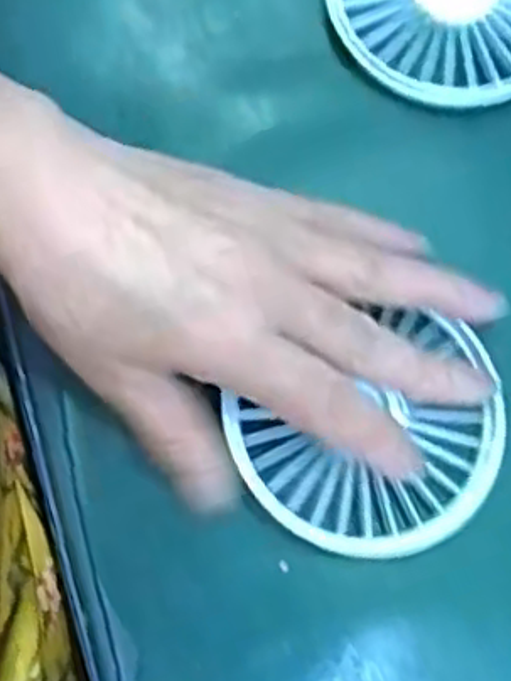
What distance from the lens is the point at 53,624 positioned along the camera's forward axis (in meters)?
0.36

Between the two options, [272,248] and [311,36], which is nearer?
[272,248]

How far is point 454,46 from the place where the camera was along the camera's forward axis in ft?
1.14

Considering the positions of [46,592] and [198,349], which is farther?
[46,592]

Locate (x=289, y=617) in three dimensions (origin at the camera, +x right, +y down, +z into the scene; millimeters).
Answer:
(10, 88, 320)

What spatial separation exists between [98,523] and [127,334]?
77mm

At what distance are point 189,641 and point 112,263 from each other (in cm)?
12.6

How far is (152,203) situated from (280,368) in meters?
0.06

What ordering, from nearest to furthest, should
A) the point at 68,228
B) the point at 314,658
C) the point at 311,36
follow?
the point at 68,228 < the point at 314,658 < the point at 311,36

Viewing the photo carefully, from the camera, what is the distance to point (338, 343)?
30.0 cm

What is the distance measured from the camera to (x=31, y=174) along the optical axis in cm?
27.8

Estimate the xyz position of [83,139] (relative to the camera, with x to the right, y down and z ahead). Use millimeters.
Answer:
(-52, -61, 289)

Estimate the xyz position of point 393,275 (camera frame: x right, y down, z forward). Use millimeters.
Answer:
(43, -21, 317)

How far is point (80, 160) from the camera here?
0.28 m

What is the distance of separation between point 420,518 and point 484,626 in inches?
1.67

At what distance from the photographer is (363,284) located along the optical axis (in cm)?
31.2

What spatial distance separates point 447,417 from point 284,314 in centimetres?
7.5

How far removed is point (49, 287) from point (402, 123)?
0.15 metres

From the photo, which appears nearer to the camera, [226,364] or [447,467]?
[226,364]

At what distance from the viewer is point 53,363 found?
12.69 inches

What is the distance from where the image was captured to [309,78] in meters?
0.35

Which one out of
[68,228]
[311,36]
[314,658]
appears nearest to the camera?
[68,228]

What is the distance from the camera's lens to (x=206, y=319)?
275 millimetres
